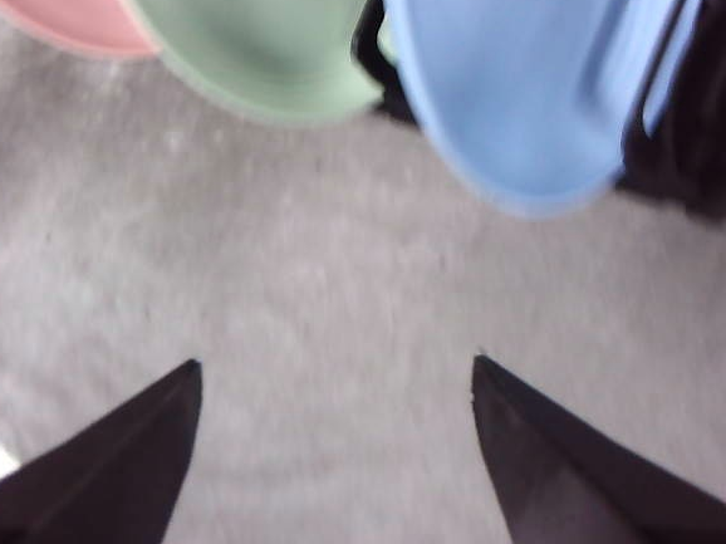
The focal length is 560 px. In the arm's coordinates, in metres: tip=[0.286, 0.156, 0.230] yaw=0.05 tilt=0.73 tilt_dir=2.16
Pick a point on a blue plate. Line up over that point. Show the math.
Blue plate: pixel (519, 67)
Where the gripper would land: (488, 380)
Gap right in the picture ≈ 0.033 m
Gap up in the picture ≈ 0.135 m
Picture right, in the arm's axes = (cos(yaw), sin(yaw)) = (cos(0.05), sin(0.05)) = (0.999, 0.050)
Picture up, in the arm's axes = (-sin(yaw), cos(yaw)) = (-0.050, 0.999)
Move = gap right × picture right + gap up × picture up = 0.033 × (0.999, 0.050) + 0.135 × (-0.050, 0.999) = (0.026, 0.137) m
New position = tip + move = (0.286, 0.156) + (0.026, 0.137) = (0.312, 0.293) m
Length of the move = √(0.026² + 0.137²) = 0.139 m
Lined up before moving (within 0.02 m)? 0.139 ≥ 0.02, so no
